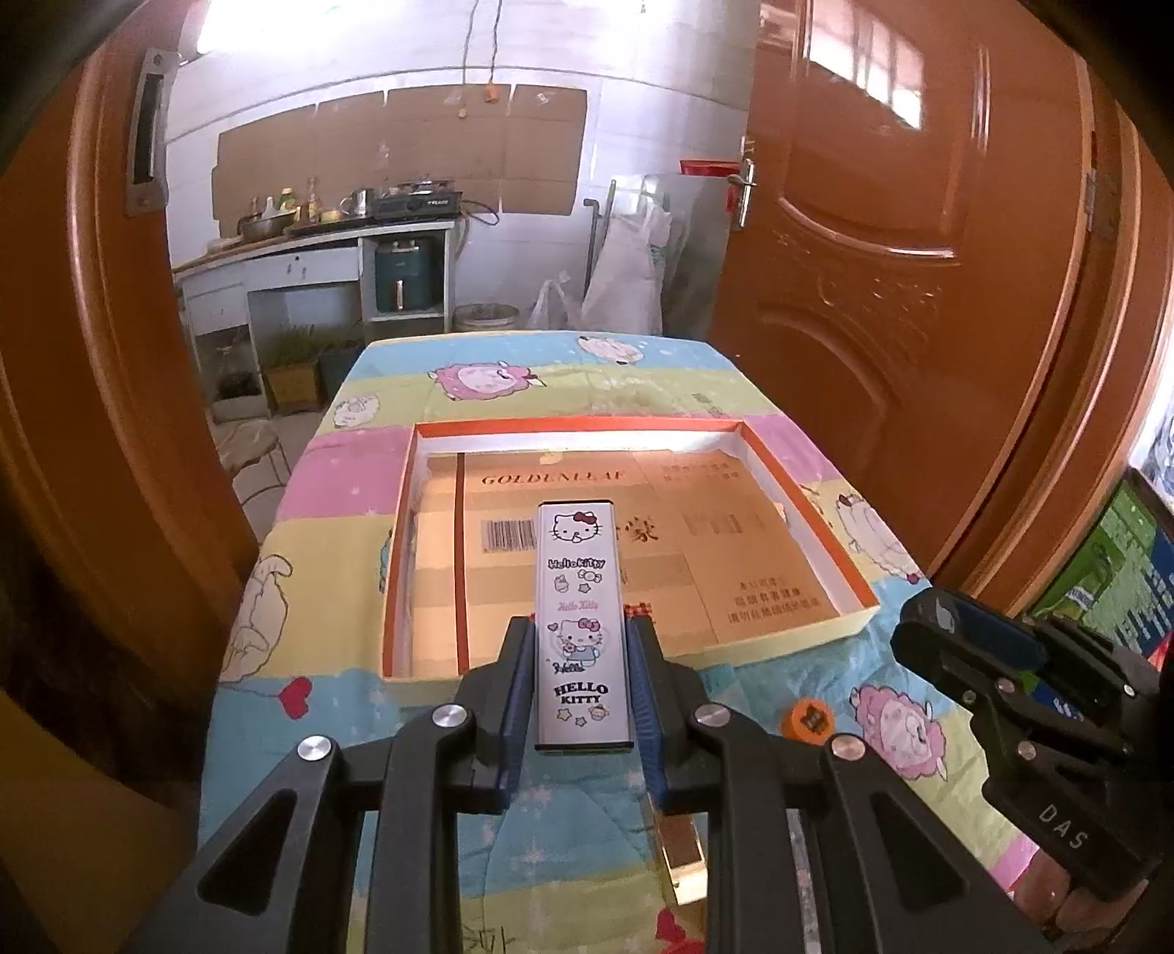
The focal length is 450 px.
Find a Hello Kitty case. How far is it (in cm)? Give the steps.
Pixel: (582, 624)
Opposite edges: (535, 625), (624, 624)
Size in pixels = √((624 − 535)² + (625 − 624)²) = 89 px
Real size ≈ 2.4 cm
Distance = focal length × real size ÷ size in pixels = 450 × 2.4 ÷ 89 = 12.1 cm
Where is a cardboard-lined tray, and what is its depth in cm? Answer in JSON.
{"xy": [742, 430], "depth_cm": 40.8}
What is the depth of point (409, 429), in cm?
40.1
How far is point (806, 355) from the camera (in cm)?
77.5
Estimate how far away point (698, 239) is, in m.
1.441
